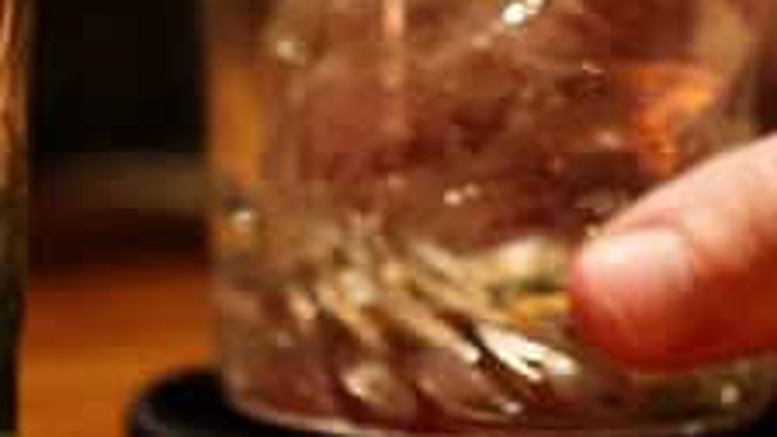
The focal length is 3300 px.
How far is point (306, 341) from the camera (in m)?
0.43
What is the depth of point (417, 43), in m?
0.43
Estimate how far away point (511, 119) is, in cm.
42.1
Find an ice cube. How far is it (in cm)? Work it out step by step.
Position in the image: (497, 60)
Opposite edges: (265, 81), (750, 39)
Apparent span = √((750 − 265)² + (81 − 39)²) = 487 px
True span ≈ 6.3 cm
Depth = focal length × true span / apparent span = 3300 × 6.3 / 487 = 42.7 cm
